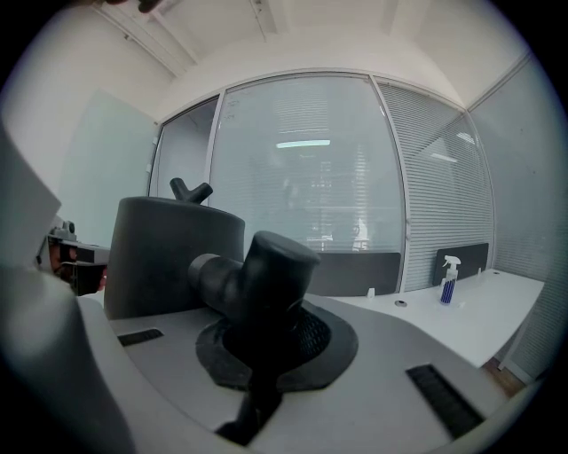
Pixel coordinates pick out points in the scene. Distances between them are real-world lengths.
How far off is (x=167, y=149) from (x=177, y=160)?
220mm

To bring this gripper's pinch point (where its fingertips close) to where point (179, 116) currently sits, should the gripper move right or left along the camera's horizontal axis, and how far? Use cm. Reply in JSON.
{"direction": "left", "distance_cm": 115.3}

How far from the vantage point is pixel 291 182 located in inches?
29.81

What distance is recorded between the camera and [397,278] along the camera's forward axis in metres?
0.599

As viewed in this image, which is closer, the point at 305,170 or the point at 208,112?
the point at 305,170

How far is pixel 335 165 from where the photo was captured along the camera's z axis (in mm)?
707

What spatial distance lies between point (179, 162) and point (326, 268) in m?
2.271

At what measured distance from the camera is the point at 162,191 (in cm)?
141.0

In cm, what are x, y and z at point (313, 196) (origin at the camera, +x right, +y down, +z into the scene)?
(17.0, -16.2, 73.4)

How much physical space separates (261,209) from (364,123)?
0.871 metres

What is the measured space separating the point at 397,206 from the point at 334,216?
0.391 meters

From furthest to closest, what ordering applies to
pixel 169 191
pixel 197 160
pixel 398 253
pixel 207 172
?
1. pixel 197 160
2. pixel 169 191
3. pixel 207 172
4. pixel 398 253

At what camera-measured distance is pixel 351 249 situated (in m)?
0.693

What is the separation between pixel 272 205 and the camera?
0.779m

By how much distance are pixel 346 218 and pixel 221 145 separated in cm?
97.9

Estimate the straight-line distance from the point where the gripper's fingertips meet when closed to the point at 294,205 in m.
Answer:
0.673

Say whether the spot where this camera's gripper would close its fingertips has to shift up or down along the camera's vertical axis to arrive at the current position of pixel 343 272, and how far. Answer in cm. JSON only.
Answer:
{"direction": "down", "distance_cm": 20.1}

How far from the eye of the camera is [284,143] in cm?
76.3

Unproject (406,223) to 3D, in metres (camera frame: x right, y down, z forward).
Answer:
(0.712, -0.012, 0.613)

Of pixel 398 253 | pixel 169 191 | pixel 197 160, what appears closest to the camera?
pixel 398 253

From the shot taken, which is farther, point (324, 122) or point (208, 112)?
point (208, 112)

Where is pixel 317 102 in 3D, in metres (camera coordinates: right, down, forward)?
(0.233, -0.849, 0.719)

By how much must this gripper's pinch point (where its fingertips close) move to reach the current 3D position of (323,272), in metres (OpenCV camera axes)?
(0.220, 0.202, 0.571)

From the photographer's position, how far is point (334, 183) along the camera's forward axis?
71.1cm

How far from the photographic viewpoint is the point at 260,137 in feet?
2.599

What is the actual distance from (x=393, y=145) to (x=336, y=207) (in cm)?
56.8
